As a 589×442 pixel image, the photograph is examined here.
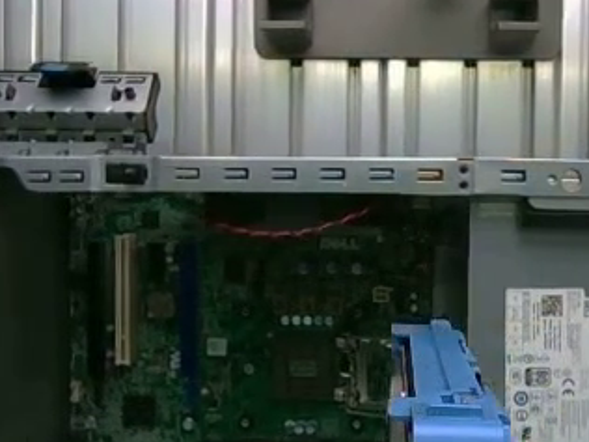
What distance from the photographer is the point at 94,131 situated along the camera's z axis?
39.7 centimetres

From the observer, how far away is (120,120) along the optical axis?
390 mm

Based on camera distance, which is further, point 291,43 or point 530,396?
point 291,43

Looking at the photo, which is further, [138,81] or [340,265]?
[340,265]

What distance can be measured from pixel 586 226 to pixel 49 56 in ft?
1.252

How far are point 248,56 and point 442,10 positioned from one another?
0.136 m

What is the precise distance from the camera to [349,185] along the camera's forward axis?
1.095 feet

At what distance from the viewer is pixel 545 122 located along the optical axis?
487 millimetres

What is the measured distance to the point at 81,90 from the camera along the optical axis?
1.302 feet

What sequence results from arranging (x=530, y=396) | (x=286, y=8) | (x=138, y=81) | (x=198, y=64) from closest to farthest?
1. (x=530, y=396)
2. (x=138, y=81)
3. (x=286, y=8)
4. (x=198, y=64)

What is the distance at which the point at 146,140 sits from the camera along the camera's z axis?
39.7cm

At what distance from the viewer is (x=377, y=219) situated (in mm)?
485

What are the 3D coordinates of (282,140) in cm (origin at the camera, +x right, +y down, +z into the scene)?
(-0.7, -5.5, 51.1)

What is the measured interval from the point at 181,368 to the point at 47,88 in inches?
7.92

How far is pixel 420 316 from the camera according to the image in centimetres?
47.9

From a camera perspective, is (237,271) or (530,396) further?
(237,271)

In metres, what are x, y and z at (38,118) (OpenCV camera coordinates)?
(-0.129, -0.052, 0.395)

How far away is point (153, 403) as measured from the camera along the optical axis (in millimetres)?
505

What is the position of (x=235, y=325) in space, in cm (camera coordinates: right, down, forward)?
(-3.8, 7.0, 50.0)

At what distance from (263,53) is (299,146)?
67mm

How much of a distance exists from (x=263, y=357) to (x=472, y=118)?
0.703 feet

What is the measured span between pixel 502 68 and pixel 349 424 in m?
0.262

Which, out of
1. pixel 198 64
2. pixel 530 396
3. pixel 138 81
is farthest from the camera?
pixel 198 64
